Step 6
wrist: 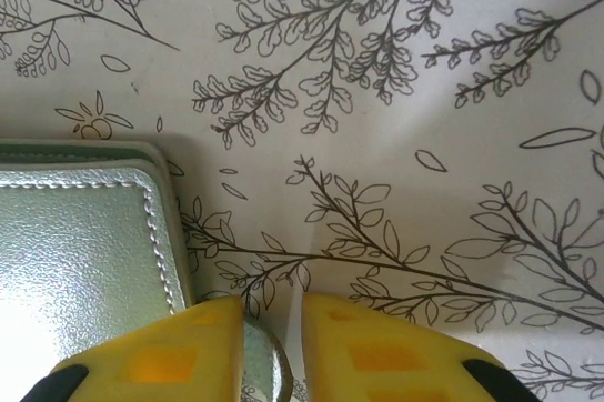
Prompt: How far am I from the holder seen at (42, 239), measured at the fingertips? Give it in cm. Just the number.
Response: 5.3

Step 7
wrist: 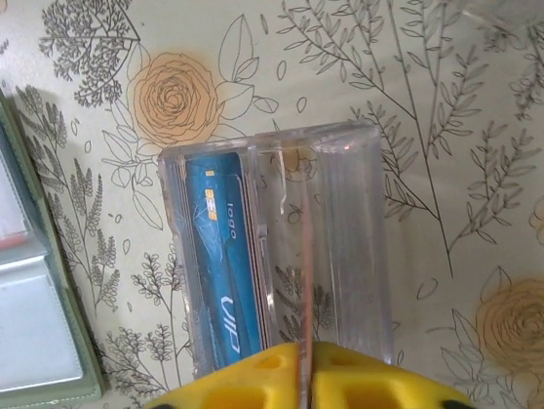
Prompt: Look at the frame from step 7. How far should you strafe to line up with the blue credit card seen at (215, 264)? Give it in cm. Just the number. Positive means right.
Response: -3.2

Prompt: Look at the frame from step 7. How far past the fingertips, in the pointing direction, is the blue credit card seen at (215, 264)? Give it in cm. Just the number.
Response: 4.9

